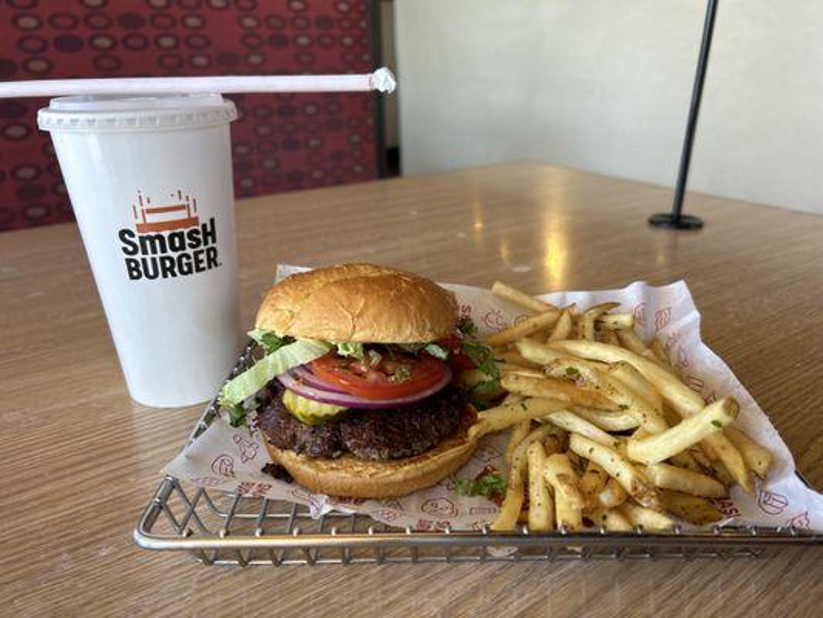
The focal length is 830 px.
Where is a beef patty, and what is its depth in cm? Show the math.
Position in the image: (369, 427)
Edge pixels: (263, 433), (473, 422)
Apparent size = √((473 − 263)² + (433 − 422)²) = 210 px
Physical size ≈ 10.3 cm
Depth = focal length × physical size / apparent size = 830 × 10.3 / 210 = 40.7 cm
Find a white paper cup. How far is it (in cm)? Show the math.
Position in the image: (158, 234)
Edge pixels: (130, 98), (192, 400)
Apparent size = √((192 − 130)² + (400 − 98)²) = 308 px
Physical size ≈ 15.7 cm
Depth = focal length × physical size / apparent size = 830 × 15.7 / 308 = 42.3 cm
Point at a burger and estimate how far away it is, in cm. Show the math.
Position in the image: (363, 382)
Edge pixels: (258, 360), (487, 400)
Apparent size = √((487 − 258)² + (400 − 360)²) = 232 px
Physical size ≈ 11.6 cm
Depth = focal length × physical size / apparent size = 830 × 11.6 / 232 = 41.5 cm
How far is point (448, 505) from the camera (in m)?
0.396
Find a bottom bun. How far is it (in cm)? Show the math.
Position in the image: (375, 471)
Edge pixels: (275, 462), (467, 461)
Apparent size = √((467 − 275)² + (462 − 461)²) = 192 px
Physical size ≈ 9.1 cm
Depth = focal length × physical size / apparent size = 830 × 9.1 / 192 = 39.3 cm
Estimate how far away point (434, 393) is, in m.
0.425
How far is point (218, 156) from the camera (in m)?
0.427
